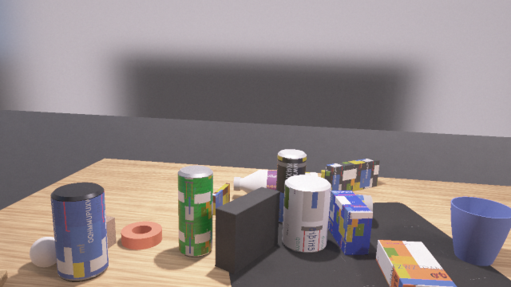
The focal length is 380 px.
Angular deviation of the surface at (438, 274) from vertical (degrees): 90°
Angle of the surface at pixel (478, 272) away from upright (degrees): 90°
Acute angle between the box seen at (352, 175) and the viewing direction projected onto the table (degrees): 58°
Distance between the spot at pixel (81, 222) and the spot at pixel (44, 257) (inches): 3.7 in
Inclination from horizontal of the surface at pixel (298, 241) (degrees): 90°
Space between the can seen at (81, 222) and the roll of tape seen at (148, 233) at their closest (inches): 1.8 in
